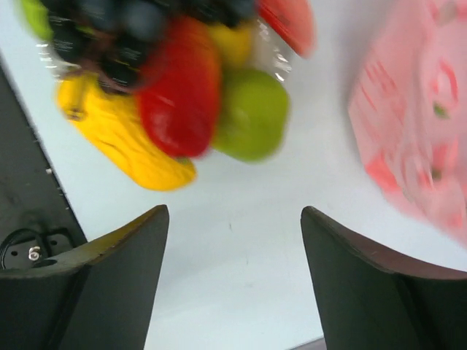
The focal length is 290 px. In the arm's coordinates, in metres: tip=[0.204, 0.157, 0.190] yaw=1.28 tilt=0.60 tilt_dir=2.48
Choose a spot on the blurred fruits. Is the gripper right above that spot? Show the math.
Blurred fruits: pixel (179, 87)
Going straight down, the gripper lands at: (197, 137)
Gap right in the image ≈ -0.021 m
Gap up in the image ≈ 0.055 m
Image right, in the arm's axes = (cos(yaw), sin(yaw)) = (cos(1.28), sin(1.28)) = (0.287, 0.958)
Image up, in the arm's axes = (-sin(yaw), cos(yaw)) = (-0.958, 0.287)
Move = gap right × image right + gap up × image up = -0.021 × (0.287, 0.958) + 0.055 × (-0.958, 0.287) = (-0.059, -0.004) m
New position = tip + move = (0.204, 0.157) + (-0.059, -0.004) = (0.145, 0.153) m
Distance to move = √((-0.059)² + (-0.004)²) = 0.059 m
Lined up (within 0.02 m)? 0.059 ≥ 0.02, so no
